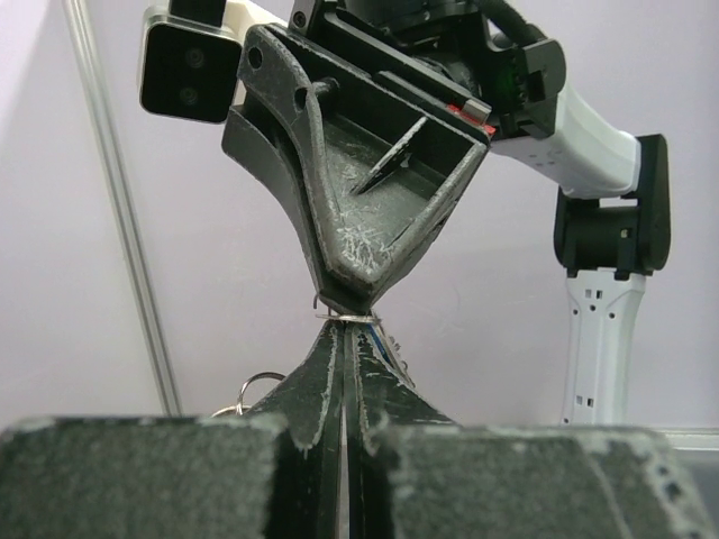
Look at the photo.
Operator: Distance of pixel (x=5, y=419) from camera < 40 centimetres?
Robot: no
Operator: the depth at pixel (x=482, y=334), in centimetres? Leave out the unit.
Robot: 80.2
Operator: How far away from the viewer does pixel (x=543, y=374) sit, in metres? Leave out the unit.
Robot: 0.788
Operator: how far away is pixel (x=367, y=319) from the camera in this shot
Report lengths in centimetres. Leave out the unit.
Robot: 13.1
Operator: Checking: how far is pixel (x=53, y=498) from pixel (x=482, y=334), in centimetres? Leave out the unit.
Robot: 80.9
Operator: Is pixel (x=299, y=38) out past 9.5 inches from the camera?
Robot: no
